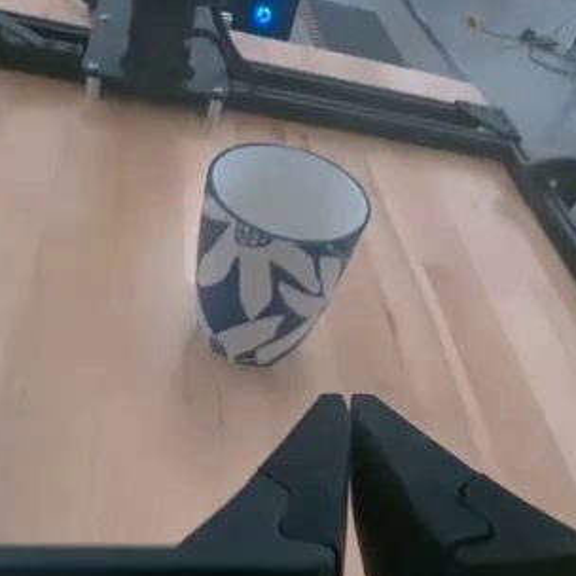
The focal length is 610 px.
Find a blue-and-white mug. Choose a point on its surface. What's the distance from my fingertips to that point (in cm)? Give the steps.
Where the fingertips would meet: at (346, 441), depth ≈ 10.9 cm
Blue-and-white mug: at (285, 215), depth ≈ 34.4 cm
Forward = object depth - fingertip depth = 34.4 - 10.9 = 23.5 cm
Right of the fingertips ≈ -1.1 cm
Down from the fingertips ≈ -8.7 cm
Total distance = √(forward² + right² + down²) = √(23.5² + (-1.1)² + (-8.7)²) = 25.1 cm
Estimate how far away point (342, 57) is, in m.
0.735
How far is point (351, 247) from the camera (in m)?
0.308
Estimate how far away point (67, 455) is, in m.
0.299
